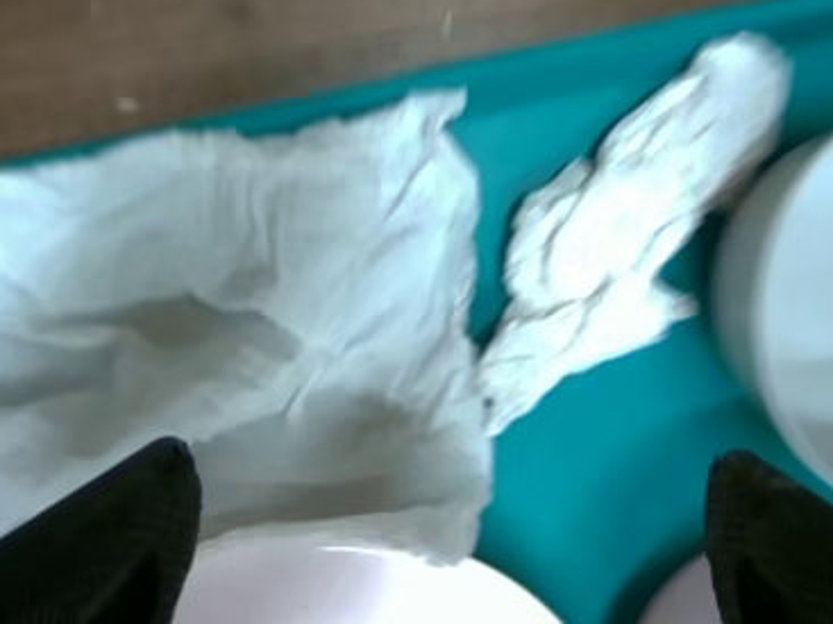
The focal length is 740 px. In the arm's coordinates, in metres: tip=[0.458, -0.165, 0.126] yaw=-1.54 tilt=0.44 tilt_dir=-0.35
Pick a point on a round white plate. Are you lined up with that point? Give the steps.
Round white plate: pixel (280, 579)
Where the gripper would land: (382, 318)
Offset right in the picture ≈ -0.029 m
Offset up in the picture ≈ -0.076 m
Picture right, in the arm's axes = (cos(yaw), sin(yaw)) = (cos(-1.54), sin(-1.54)) = (0.031, -1.000)
Picture up, in the arm's axes = (-sin(yaw), cos(yaw)) = (1.000, 0.031)
Move = offset right × picture right + offset up × picture up = -0.029 × (0.031, -1.000) + (-0.076) × (1.000, 0.031) = (-0.077, 0.027) m
Target = tip + move = (0.458, -0.165) + (-0.077, 0.027) = (0.381, -0.138) m
Length of the move = √((-0.077)² + 0.027²) = 0.082 m
Lined up (within 0.02 m)? 0.082 ≥ 0.02, so no
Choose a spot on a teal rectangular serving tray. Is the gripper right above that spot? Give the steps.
Teal rectangular serving tray: pixel (593, 518)
Where the gripper would land: (382, 318)
Offset right in the picture ≈ 0.070 m
Offset up in the picture ≈ -0.071 m
Picture right, in the arm's axes = (cos(yaw), sin(yaw)) = (cos(-1.54), sin(-1.54)) = (0.031, -1.000)
Picture up, in the arm's axes = (-sin(yaw), cos(yaw)) = (1.000, 0.031)
Move = offset right × picture right + offset up × picture up = 0.070 × (0.031, -1.000) + (-0.071) × (1.000, 0.031) = (-0.069, -0.072) m
Target = tip + move = (0.458, -0.165) + (-0.069, -0.072) = (0.389, -0.237) m
Length of the move = √((-0.069)² + (-0.072)²) = 0.100 m
Lined up (within 0.02 m)? 0.100 ≥ 0.02, so no
